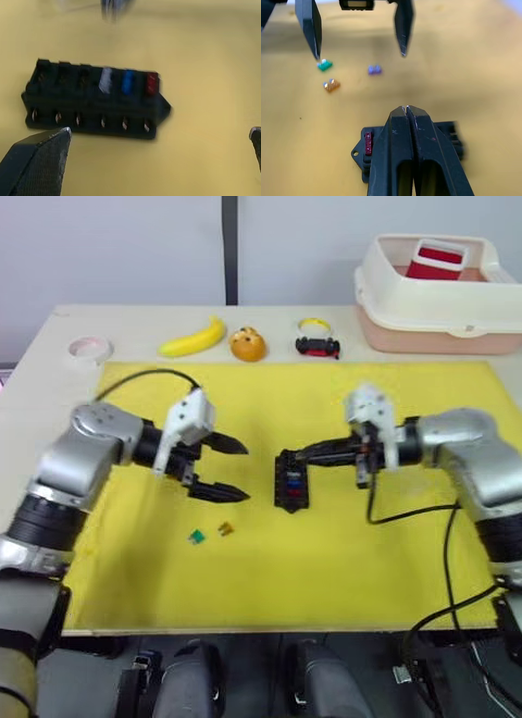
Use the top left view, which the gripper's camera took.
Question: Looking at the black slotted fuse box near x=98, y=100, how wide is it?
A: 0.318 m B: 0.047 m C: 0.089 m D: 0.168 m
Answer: B

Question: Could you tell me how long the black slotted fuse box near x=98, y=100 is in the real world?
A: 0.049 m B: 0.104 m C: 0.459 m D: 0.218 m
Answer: B

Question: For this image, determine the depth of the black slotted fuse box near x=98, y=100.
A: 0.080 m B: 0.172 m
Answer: B

